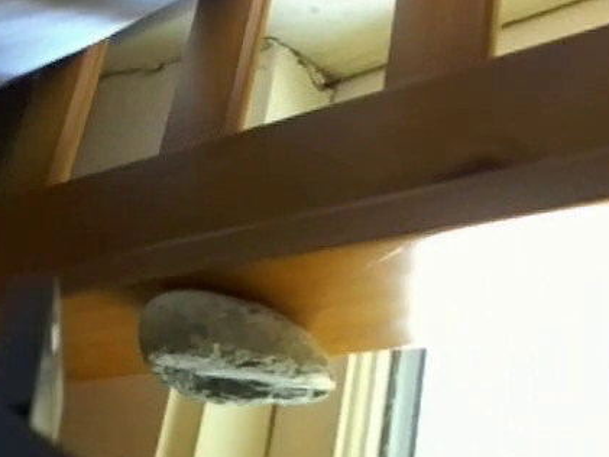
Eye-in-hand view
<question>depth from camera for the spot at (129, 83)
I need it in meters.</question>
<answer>0.563 meters</answer>
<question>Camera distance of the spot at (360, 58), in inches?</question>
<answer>21.7 inches</answer>
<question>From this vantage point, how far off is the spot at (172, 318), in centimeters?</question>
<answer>29.9 centimeters</answer>
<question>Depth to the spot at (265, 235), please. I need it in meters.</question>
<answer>0.299 meters</answer>
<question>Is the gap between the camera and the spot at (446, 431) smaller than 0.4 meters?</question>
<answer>no</answer>
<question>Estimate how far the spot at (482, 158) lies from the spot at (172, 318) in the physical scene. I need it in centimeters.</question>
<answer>9.5 centimeters</answer>
